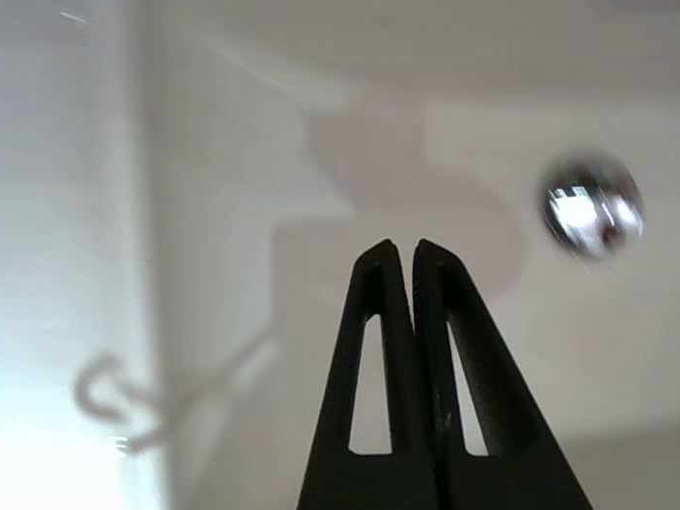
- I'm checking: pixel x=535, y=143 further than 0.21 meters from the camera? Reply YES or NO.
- YES
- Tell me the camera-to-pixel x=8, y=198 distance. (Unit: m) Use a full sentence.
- The distance from the camera to pixel x=8, y=198 is 0.363 meters.
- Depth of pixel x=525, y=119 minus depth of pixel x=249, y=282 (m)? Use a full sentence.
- The depth gap between pixel x=249, y=282 and the farther pixel x=525, y=119 is 0.094 meters.
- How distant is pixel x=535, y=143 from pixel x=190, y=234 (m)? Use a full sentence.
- Measured point to point, pixel x=190, y=234 and pixel x=535, y=143 are 0.270 meters apart.
